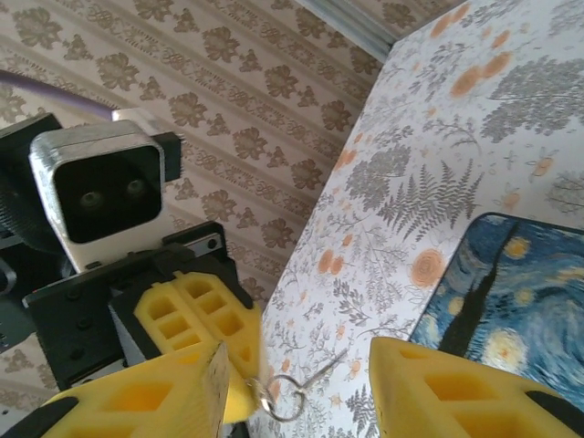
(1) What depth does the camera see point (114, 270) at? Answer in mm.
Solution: 160
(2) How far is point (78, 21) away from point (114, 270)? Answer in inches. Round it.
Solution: 26
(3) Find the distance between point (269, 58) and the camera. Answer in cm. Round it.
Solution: 71
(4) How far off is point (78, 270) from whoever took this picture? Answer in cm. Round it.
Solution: 16
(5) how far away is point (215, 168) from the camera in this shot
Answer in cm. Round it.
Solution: 72
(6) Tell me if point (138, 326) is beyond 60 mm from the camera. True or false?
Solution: true
